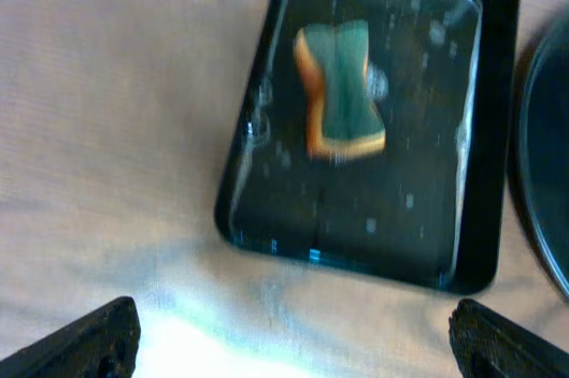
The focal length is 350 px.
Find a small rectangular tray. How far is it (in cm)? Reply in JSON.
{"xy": [389, 215], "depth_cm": 26.0}
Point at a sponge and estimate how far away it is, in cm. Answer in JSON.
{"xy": [346, 132], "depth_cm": 24.0}
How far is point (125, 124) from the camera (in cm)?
24.6
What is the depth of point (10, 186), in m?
0.228
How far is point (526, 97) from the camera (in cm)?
27.8
